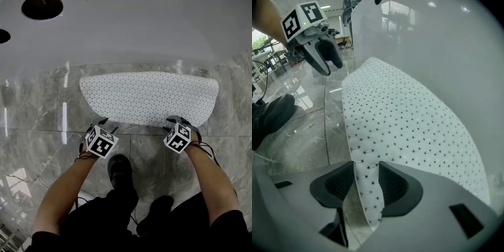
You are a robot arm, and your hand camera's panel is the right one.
**please estimate depth for the spot at pixel [324, 70]
[1] 2 in
[2] 5 in**
[2] 5 in

**How far does the spot at pixel [397, 167] sit from the spot at pixel [324, 73]?
[1] 5 in
[2] 9 in
[3] 2 in**
[2] 9 in

**Which object, the spot at pixel [397, 167] or the spot at pixel [324, 68], has more distance to the camera?
[1] the spot at pixel [324, 68]
[2] the spot at pixel [397, 167]**
[1] the spot at pixel [324, 68]

**What's the camera depth reading for the spot at pixel [324, 73]?
[1] 5 in
[2] 9 in**
[1] 5 in

